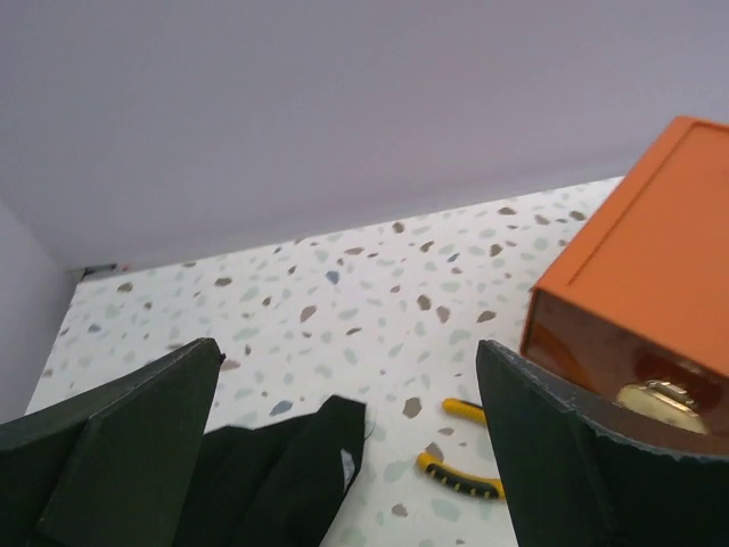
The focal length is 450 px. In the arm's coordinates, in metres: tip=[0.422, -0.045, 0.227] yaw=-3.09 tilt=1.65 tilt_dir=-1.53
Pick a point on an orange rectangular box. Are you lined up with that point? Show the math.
Orange rectangular box: pixel (629, 319)
Spot straight below the gripper: (401, 541)
Gap right in the picture ≈ 0.133 m
Gap up in the picture ≈ 0.057 m
Picture right, in the arm's axes = (cos(yaw), sin(yaw)) = (cos(-3.09), sin(-3.09)) = (-0.999, -0.052)
Picture up, in the arm's axes = (-sin(yaw), cos(yaw)) = (0.052, -0.999)
Move = gap right · picture right + gap up · picture up = 0.133 · (-0.999, -0.052) + 0.057 · (0.052, -0.999) = (-0.130, -0.064) m
New position = tip + move = (0.422, -0.045) + (-0.130, -0.064) = (0.292, -0.109) m
Length of the move = √((-0.130)² + (-0.064)²) = 0.145 m
Lined up (within 0.02 m)? 0.145 ≥ 0.02, so no
